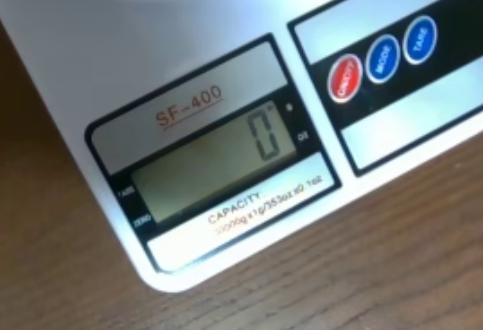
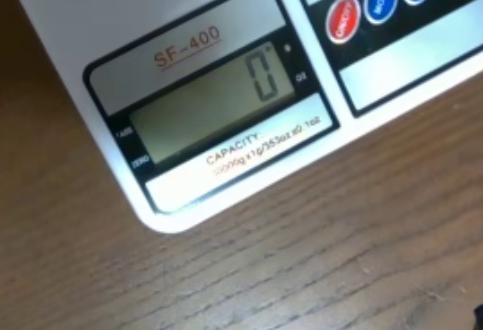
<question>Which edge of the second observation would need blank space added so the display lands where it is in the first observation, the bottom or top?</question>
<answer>top</answer>
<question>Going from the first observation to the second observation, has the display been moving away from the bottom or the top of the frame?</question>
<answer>the bottom</answer>
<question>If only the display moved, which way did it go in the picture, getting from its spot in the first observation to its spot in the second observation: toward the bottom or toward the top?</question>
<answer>toward the top</answer>
